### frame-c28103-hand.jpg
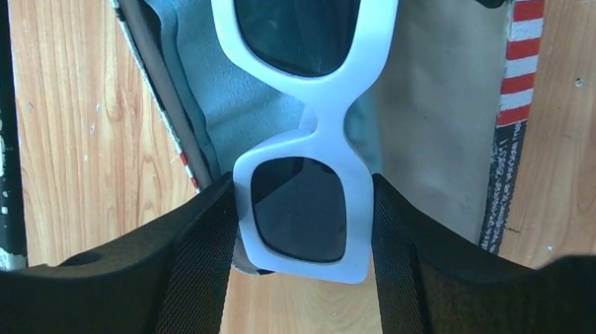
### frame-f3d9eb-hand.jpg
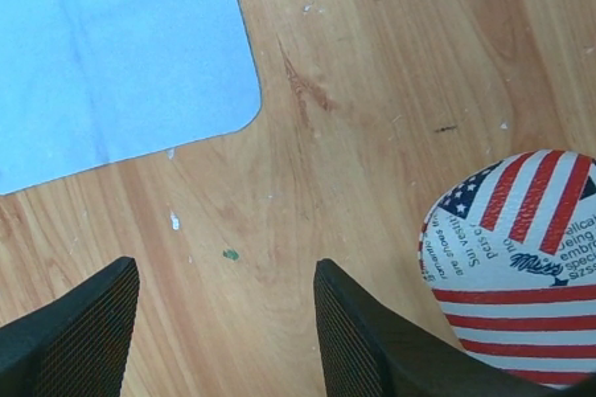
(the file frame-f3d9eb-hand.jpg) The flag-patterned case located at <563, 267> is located 8.7 cm from the end effector's fingertips.
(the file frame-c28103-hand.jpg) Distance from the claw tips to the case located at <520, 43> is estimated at 9.0 cm.
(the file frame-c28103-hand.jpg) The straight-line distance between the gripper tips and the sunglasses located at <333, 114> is 4.6 cm.
